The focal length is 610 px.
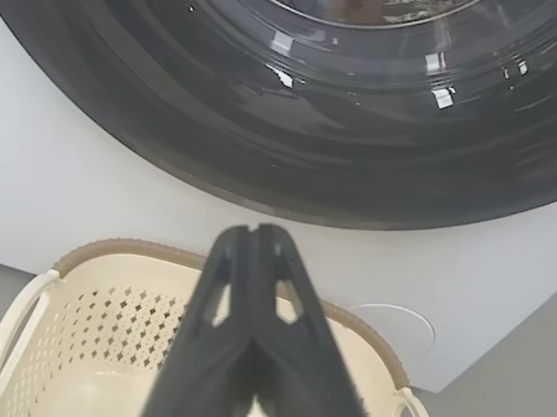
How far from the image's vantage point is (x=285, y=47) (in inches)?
16.54

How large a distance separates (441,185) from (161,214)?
23.8 centimetres

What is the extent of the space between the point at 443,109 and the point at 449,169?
0.042 metres

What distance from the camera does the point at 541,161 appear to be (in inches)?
16.13

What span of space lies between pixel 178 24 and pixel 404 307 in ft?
1.070

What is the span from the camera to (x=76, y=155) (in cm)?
49.3

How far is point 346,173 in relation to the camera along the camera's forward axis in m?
0.439

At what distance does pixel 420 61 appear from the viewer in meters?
0.417

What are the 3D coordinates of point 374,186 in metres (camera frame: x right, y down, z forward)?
(0.069, -0.016, 0.441)

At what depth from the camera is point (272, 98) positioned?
0.422 m

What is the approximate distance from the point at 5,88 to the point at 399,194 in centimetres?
31.0

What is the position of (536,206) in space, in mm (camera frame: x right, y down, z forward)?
(183, -1, 433)

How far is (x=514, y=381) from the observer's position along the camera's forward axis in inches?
31.26

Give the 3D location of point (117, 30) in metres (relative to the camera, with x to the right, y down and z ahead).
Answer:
(-0.108, -0.119, 0.398)

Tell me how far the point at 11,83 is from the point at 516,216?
40.3 cm

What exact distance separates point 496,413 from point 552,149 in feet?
1.479

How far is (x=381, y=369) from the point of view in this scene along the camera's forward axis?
482mm

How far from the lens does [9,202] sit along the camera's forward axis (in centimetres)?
52.0
